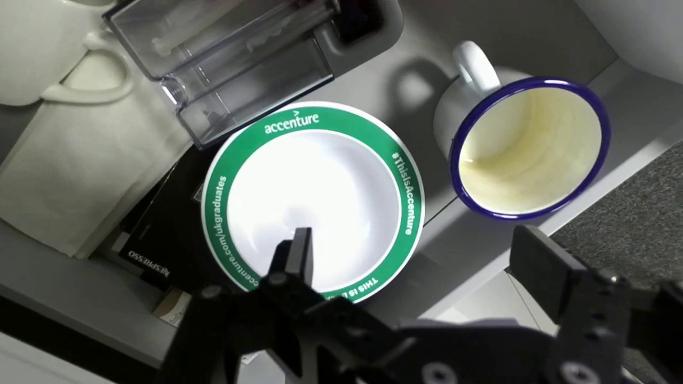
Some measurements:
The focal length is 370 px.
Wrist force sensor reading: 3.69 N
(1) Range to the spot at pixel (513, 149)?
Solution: 29.1 cm
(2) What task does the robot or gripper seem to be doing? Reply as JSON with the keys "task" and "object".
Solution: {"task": "reaching toward or handling tableware", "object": "bowl"}
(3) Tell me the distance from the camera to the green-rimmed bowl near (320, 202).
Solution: 28.6 cm
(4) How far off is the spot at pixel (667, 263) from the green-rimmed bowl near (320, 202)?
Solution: 149.6 cm
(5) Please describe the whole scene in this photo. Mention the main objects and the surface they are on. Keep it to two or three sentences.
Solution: A white bowl with a green printed rim sits on a grey surface beside a cream enamel mug with a blue rim. A clear plastic container, a pale cup and a black box are also nearby. Dark gripper parts fill the bottom of the view.
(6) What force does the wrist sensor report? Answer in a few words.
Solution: 3.69 N
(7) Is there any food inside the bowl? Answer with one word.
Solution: No
